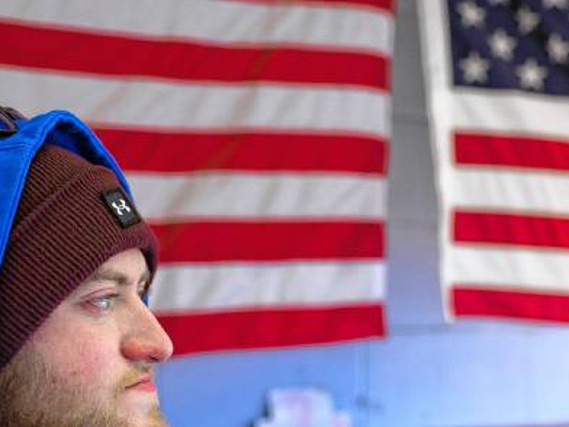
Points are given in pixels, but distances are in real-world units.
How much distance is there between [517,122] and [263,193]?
77cm

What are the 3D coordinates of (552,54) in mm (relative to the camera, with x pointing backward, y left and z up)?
(-2521, -783, 465)

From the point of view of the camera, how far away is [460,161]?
245 cm

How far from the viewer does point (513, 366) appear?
3.17 meters

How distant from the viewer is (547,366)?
10.7 ft

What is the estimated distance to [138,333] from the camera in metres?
1.04

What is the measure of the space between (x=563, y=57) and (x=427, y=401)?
123 centimetres

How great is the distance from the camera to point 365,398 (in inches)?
111

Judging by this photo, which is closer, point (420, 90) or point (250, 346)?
point (250, 346)

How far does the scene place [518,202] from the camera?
2.46 m

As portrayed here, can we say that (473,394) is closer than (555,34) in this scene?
No

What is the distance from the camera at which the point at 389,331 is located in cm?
289

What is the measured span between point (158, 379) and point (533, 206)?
3.84 feet

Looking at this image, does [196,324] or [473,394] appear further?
[473,394]

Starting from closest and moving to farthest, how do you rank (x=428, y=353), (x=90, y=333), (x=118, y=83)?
1. (x=90, y=333)
2. (x=118, y=83)
3. (x=428, y=353)

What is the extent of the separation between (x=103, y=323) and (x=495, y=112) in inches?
67.1

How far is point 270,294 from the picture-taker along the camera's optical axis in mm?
2307

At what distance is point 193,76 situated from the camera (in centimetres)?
226

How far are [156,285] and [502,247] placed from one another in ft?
3.20

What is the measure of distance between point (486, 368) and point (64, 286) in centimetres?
236

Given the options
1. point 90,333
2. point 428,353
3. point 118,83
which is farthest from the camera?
point 428,353

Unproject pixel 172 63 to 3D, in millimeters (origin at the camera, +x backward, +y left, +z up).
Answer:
(-2234, 280, 377)

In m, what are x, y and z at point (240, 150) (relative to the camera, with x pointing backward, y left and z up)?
(-2.29, 0.11, 0.16)
